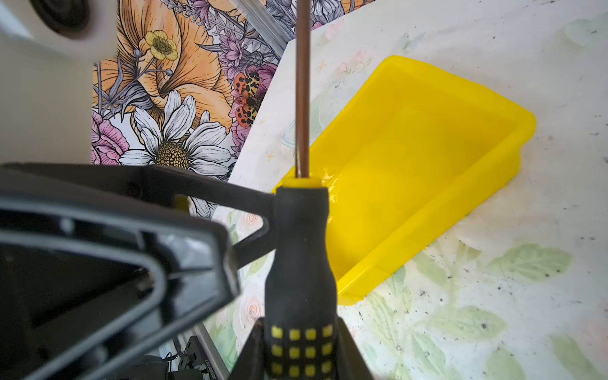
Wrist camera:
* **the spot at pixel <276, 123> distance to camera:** 57 cm
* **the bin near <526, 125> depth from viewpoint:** 17 cm
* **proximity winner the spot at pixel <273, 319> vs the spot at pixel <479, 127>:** The spot at pixel <273, 319>
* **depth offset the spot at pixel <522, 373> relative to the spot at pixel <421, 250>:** -8 cm
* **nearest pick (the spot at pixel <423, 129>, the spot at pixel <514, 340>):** The spot at pixel <514, 340>
